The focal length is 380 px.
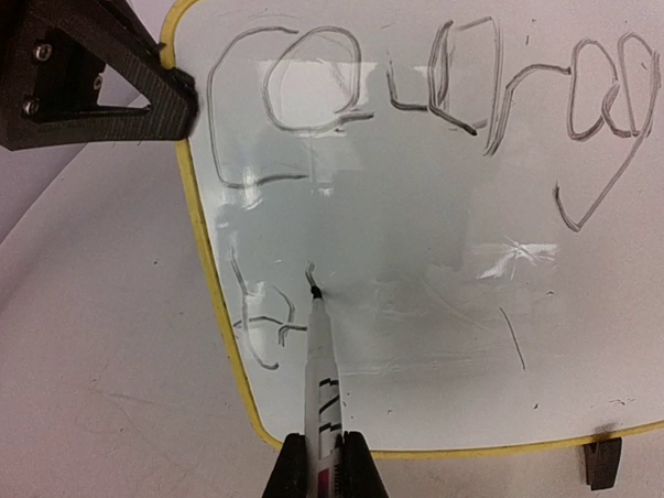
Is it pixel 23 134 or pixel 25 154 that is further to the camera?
pixel 25 154

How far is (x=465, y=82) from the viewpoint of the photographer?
0.338 ft

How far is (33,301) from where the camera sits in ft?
1.054

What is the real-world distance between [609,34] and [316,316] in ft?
0.458

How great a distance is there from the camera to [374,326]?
0.463 ft

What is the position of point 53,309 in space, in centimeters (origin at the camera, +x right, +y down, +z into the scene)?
(-28.0, 5.9, 30.8)

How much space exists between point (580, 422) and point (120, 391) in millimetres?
296

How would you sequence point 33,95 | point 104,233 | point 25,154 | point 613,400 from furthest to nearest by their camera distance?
1. point 25,154
2. point 104,233
3. point 613,400
4. point 33,95

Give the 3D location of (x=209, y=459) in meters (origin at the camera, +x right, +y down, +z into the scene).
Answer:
(-0.075, 0.129, 0.200)

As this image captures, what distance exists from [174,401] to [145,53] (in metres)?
0.214

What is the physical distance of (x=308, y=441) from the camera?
8.7 centimetres

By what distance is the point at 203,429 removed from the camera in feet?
0.701

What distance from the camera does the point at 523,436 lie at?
0.504 ft

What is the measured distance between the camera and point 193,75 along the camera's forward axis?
0.114m

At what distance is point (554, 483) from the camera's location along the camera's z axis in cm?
15.5

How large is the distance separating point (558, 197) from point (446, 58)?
5.8cm

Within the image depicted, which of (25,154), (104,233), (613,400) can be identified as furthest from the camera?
(25,154)

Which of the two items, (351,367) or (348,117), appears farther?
(351,367)

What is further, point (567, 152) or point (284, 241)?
point (284, 241)

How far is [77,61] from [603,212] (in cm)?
20.6

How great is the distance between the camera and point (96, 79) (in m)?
0.132

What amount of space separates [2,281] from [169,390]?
335mm

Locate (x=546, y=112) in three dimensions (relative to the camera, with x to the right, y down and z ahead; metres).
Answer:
(0.068, -0.043, 0.102)
